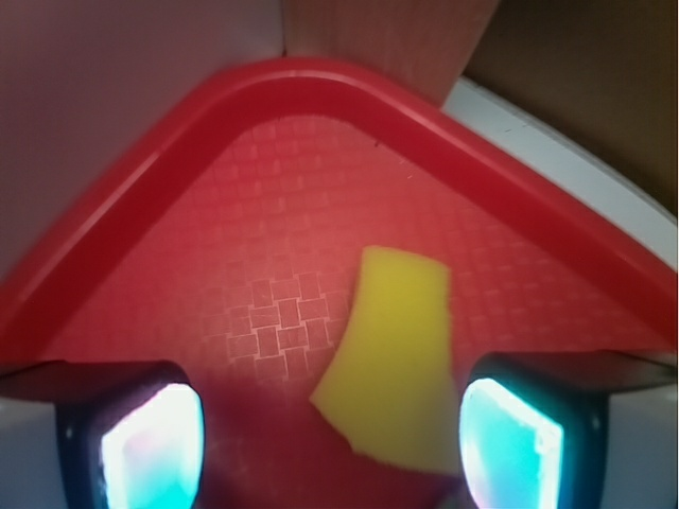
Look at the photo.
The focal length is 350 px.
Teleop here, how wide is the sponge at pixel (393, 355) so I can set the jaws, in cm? I'd say 3.2 cm.
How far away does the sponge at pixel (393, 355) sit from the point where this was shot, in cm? I'd say 9.2 cm.
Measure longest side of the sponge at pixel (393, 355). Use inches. 2.3 in or so.
